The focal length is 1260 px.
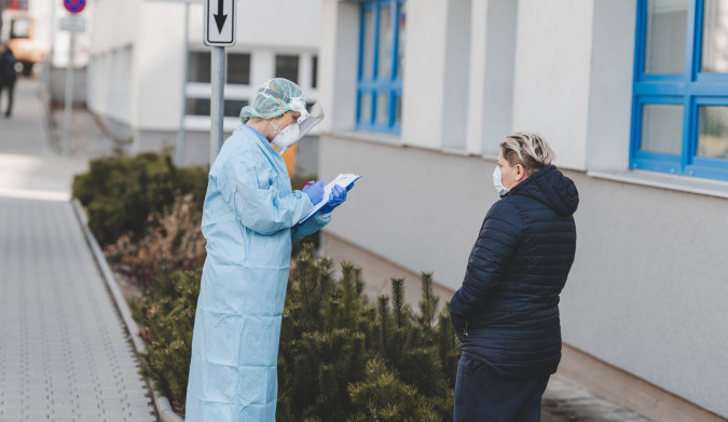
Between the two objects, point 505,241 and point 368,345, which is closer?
point 505,241

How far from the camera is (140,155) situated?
1748cm

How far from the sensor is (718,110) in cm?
776

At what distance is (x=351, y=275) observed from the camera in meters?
6.77

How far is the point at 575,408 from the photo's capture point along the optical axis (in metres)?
8.35

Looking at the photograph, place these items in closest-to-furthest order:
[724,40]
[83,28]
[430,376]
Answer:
[430,376] < [724,40] < [83,28]

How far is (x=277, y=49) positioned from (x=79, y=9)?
4.20m

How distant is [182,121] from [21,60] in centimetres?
5305

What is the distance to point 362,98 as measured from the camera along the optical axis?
1548 centimetres

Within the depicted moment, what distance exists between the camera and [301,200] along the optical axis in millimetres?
5005

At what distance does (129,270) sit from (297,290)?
6375 mm

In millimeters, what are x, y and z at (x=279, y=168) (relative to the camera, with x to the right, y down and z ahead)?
(-343, -172, 5133)

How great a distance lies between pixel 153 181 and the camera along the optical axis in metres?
14.0

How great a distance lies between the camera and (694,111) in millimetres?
8029

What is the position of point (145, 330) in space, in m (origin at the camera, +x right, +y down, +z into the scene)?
(-1.55, 0.85, 8.90)

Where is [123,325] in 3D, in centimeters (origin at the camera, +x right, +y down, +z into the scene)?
(-193, 92, 1007)

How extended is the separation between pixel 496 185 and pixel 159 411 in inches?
124

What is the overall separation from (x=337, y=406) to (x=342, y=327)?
53 centimetres

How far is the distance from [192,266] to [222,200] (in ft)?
21.8

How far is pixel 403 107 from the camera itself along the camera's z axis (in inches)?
515

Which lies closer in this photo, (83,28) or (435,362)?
(435,362)

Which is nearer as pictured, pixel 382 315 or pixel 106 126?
pixel 382 315

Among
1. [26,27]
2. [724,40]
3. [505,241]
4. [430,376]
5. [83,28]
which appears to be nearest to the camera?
[505,241]
